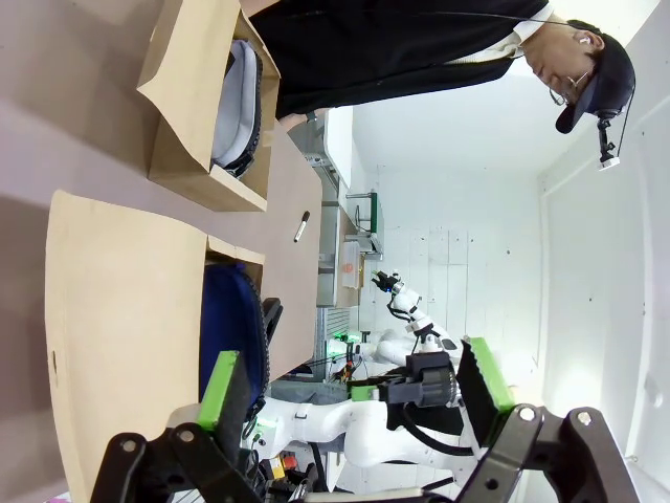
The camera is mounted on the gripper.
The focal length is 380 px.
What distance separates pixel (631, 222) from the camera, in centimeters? I'd say 201.8cm.
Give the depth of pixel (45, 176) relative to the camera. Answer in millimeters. It's roughly 262mm from the lens.
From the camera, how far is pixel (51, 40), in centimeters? Roughly 23.3cm.
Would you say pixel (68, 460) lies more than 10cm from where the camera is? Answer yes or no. yes
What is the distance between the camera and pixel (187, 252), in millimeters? I'd say 362mm.
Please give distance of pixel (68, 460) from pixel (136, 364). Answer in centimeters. That's roughly 10.7cm.
